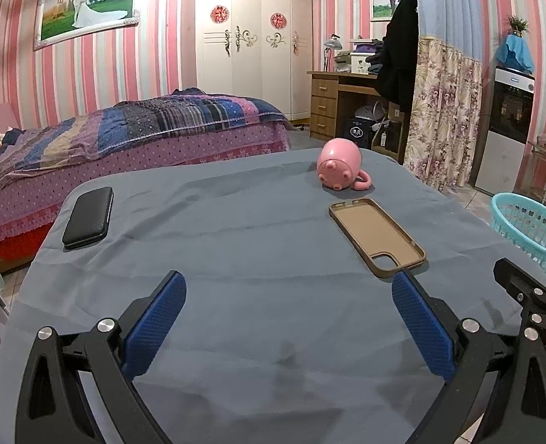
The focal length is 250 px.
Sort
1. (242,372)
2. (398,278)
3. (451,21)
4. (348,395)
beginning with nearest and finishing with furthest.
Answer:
(398,278), (348,395), (242,372), (451,21)

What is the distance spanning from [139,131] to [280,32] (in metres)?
2.39

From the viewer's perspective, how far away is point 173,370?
16.8 centimetres

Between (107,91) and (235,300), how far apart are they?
10.096 feet

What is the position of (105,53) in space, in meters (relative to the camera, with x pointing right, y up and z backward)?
(-1.939, 1.819, -1.895)

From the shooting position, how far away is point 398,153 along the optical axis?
6.198 feet

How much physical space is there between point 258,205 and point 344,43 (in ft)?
9.70

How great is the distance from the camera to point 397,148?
188.8 cm

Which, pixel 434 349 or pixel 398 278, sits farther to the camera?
pixel 398 278

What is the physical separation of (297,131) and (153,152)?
83.34 inches

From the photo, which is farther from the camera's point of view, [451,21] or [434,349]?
[451,21]

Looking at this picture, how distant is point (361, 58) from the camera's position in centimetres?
203.3

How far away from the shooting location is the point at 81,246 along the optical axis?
11.49 inches

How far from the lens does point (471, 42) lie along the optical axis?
885 millimetres

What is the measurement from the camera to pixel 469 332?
5.8cm

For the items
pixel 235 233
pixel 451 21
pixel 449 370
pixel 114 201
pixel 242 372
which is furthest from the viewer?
pixel 451 21

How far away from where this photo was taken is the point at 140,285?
0.24 m

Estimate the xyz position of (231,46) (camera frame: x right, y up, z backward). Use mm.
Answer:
(-474, 1840, -2192)

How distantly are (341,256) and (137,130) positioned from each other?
1.10m

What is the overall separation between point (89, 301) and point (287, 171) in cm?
38.7

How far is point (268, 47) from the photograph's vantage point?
7.914 feet

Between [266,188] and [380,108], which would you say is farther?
[380,108]

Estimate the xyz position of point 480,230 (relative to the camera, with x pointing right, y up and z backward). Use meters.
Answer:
(0.328, -0.021, -0.302)
